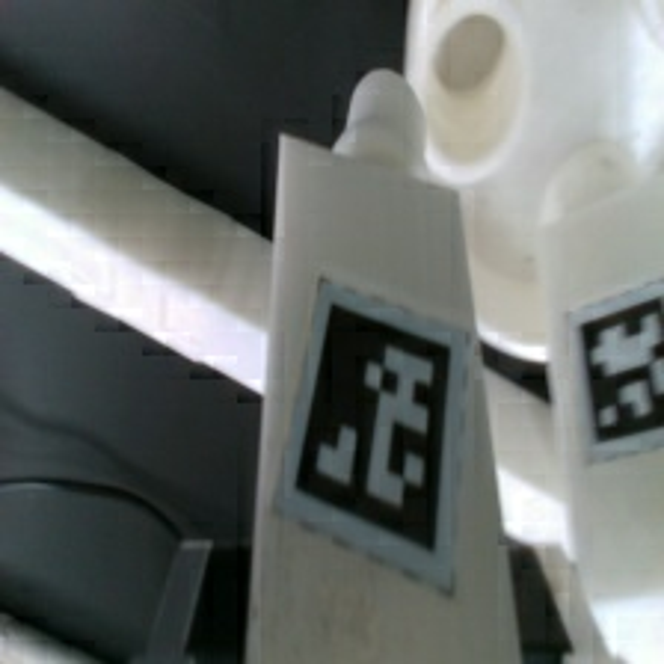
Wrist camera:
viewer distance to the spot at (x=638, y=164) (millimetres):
151
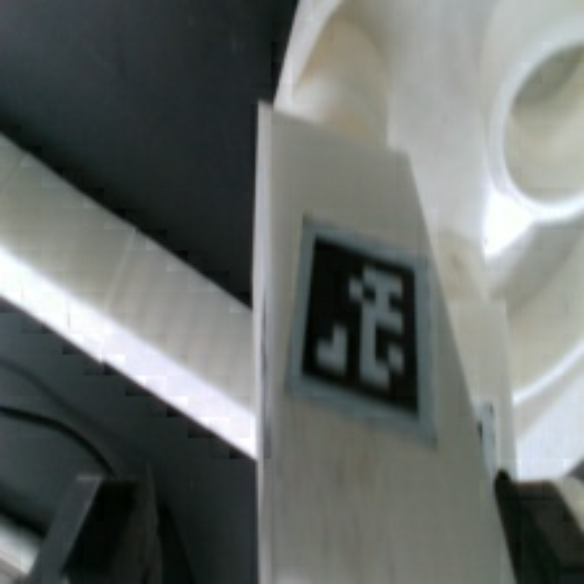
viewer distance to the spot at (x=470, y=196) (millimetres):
138
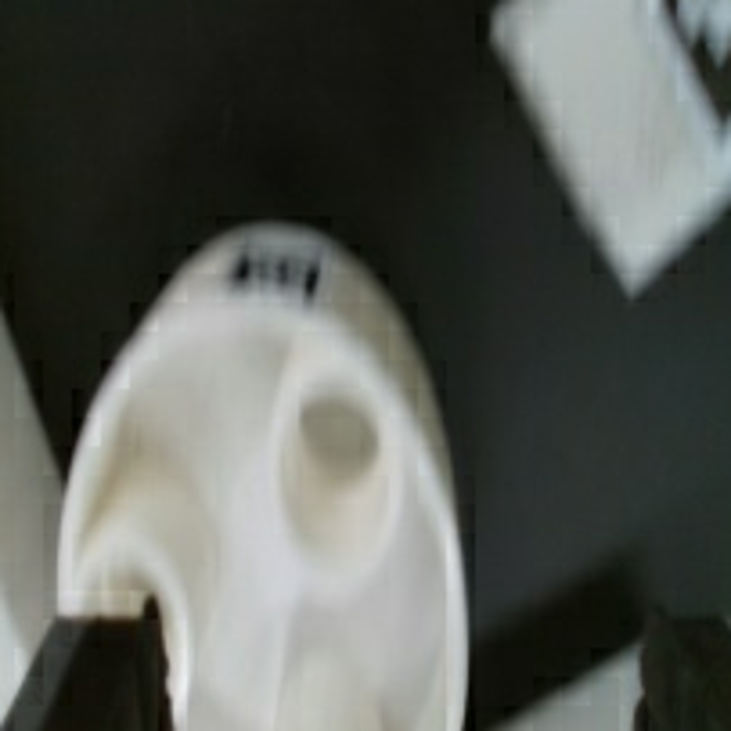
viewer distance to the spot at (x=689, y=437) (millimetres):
158
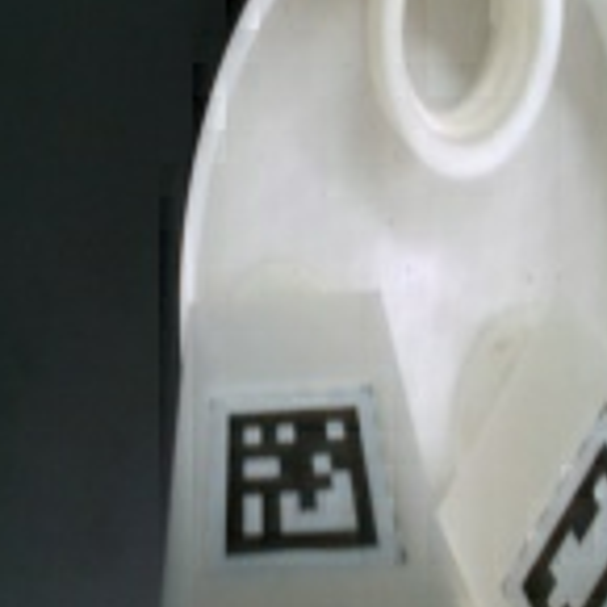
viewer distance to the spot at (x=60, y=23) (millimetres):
145
